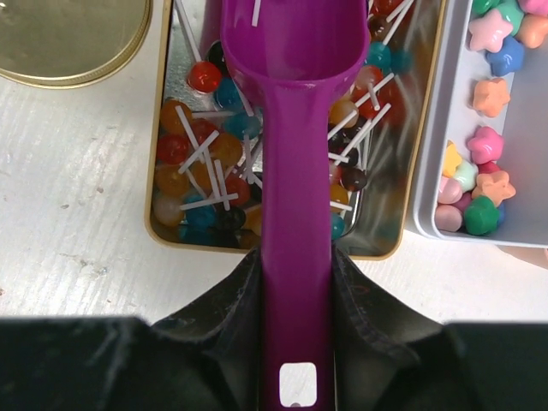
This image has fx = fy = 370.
Between point <365, 68> and point <512, 364>, what's the distance?
A) 18.6 cm
B) 10.3 cm

A

Estimate the depth separation of point <406, 275> relative to point <107, 226>.
A) 10.3 cm
B) 39.6 cm
C) 5.2 cm
D) 20.2 cm

C

Depth of point <512, 364> from the viewer?
A) 17.5 cm
B) 5.4 cm
C) 9.7 cm
D) 3.0 cm

D

Do you think point <512, 83> or point <421, 94> is closer to the camera?
A) point <421, 94>
B) point <512, 83>

A

